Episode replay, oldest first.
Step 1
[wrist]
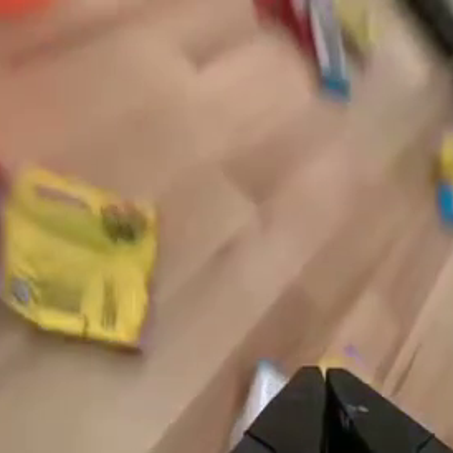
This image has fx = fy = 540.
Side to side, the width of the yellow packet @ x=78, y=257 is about 7 cm.
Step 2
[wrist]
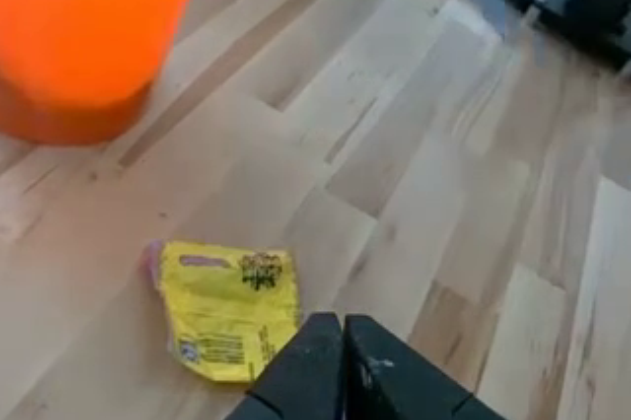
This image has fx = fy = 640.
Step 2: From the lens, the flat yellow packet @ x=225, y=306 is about 31 cm away.
